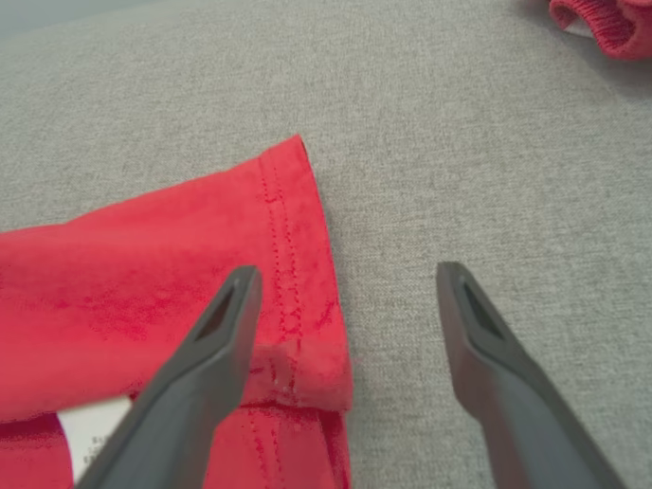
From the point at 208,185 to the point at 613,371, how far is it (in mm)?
147

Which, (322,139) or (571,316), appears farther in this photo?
(322,139)

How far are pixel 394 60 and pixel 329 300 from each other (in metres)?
0.15

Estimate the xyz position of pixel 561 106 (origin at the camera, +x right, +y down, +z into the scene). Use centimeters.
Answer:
(9.7, -5.7, 19.1)

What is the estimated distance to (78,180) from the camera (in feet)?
0.73

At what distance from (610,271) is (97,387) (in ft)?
0.53

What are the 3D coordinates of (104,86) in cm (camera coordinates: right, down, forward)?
(-13.1, -9.3, 27.4)

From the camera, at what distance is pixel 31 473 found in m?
0.14

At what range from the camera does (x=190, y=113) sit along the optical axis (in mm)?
237

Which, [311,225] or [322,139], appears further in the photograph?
[322,139]

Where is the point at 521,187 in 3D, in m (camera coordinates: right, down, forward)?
(0.072, -0.021, 0.170)

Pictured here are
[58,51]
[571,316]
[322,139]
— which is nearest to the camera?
[571,316]

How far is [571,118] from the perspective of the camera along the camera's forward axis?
18.6 centimetres

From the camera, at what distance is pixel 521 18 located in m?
0.24

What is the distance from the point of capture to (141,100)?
10.02 inches

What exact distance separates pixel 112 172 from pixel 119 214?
0.05 meters

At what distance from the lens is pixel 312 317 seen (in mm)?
135

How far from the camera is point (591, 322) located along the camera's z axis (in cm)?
13.8

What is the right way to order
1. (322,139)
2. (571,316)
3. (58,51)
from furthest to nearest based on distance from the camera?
1. (58,51)
2. (322,139)
3. (571,316)

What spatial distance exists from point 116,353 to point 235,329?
0.260 ft

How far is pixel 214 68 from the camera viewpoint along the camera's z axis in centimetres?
26.2

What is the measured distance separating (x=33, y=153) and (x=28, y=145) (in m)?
0.01

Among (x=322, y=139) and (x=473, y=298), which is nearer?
(x=473, y=298)
